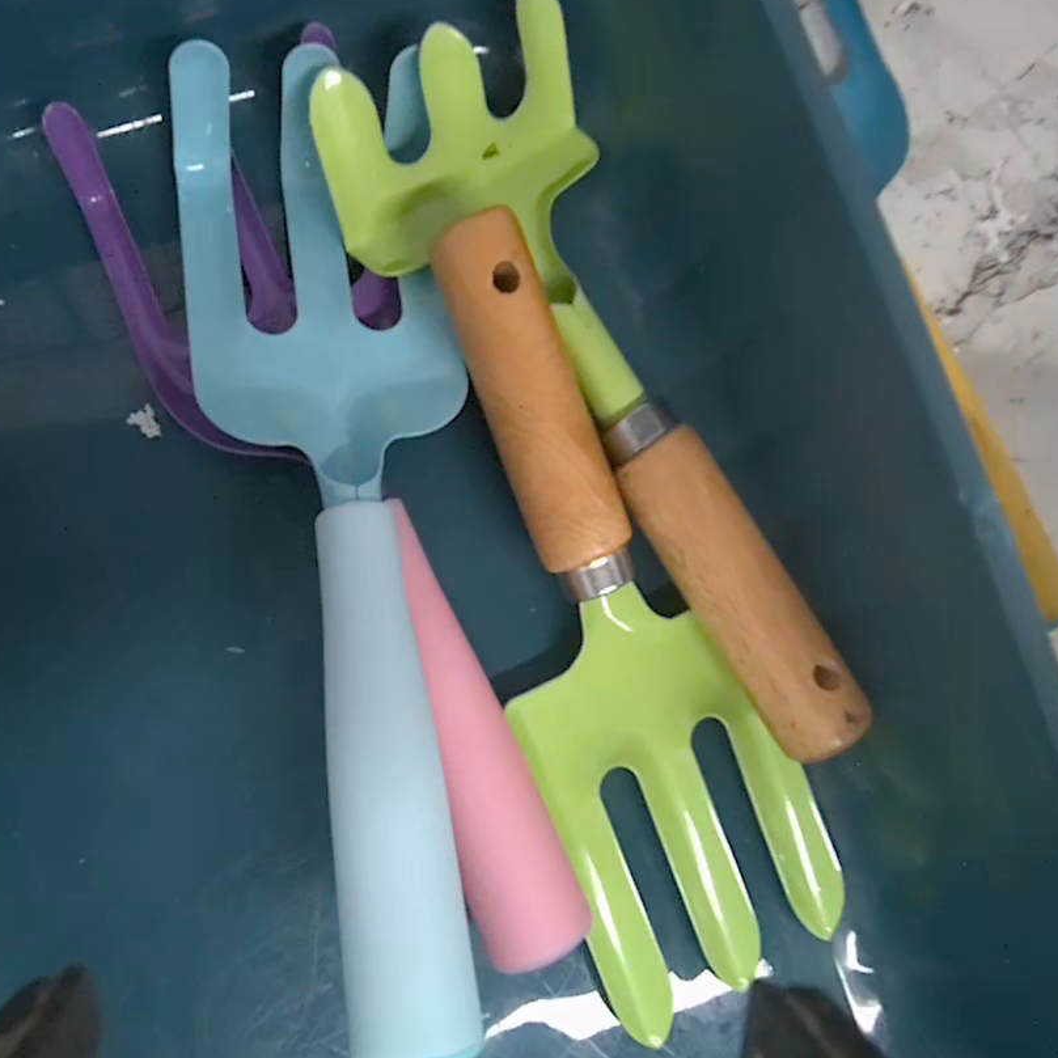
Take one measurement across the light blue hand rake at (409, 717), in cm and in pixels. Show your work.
True span ≈ 18.5 cm
Edges: (281, 173), (483, 1032)
Apparent span = √((483 − 281)² + (1032 − 173)²) = 882 px
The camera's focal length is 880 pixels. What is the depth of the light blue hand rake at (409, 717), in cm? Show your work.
Depth = focal length × true span / apparent span = 880 × 18.5 / 882 = 18.5 cm
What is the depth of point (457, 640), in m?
0.187
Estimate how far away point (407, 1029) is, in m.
0.158
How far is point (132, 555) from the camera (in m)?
0.211
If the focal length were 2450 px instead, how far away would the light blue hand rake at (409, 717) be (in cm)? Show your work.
Depth = focal length × true span / apparent span = 2450 × 18.5 / 882 = 51.4 cm
